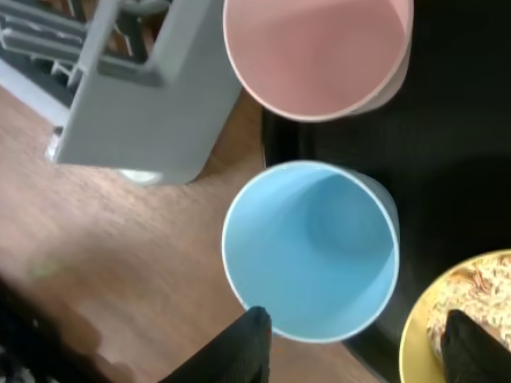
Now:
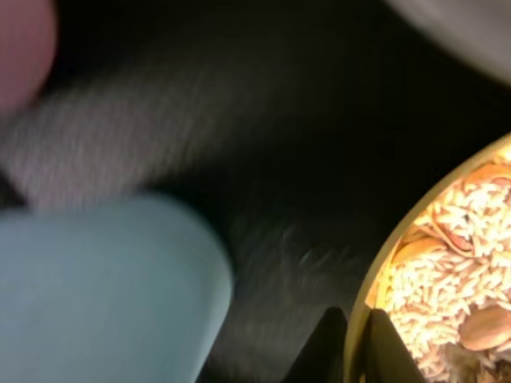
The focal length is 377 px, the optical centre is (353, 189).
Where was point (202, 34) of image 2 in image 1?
[445, 157]
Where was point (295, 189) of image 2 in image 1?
[460, 245]
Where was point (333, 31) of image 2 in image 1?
out of view
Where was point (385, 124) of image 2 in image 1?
out of view
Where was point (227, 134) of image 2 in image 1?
[436, 206]
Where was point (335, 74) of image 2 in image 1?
[504, 198]
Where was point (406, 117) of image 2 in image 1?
out of view
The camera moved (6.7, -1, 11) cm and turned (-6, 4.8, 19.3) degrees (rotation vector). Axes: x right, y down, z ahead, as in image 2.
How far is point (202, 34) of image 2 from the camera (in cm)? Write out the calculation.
Match in image 1: (445, 157)
Lens distortion: small
Without the rotation = (445, 157) rotated by (6, -4.8, -19.3) degrees = (392, 95)
Shift in x = 392 - 202 = 190 px
Pixels from centre = 392 - 353 = 39 px
Depth = (focal length * move right - pixels from centre * move ahead) / shift = (377 * 6.7 - 39 * 11) / 190 = (2525.9 - 429) / 190 = 2096.9 / 190 = 11.0 cm
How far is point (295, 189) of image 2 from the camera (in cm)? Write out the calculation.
Match in image 1: (460, 245)
Lens distortion: small
Without the rotation = (460, 245) rotated by (6, -4.8, -19.3) degrees = (432, 173)
Shift in x = 432 - 295 = 137 px
Pixels from centre = 432 - 353 = 79 px
Depth = (focal length * move right - pixels from centre * move ahead) / shift = (377 * 6.7 - 79 * 11) / 137 = (2525.9 - 869) / 137 = 1656.9 / 137 = 12.1 cm
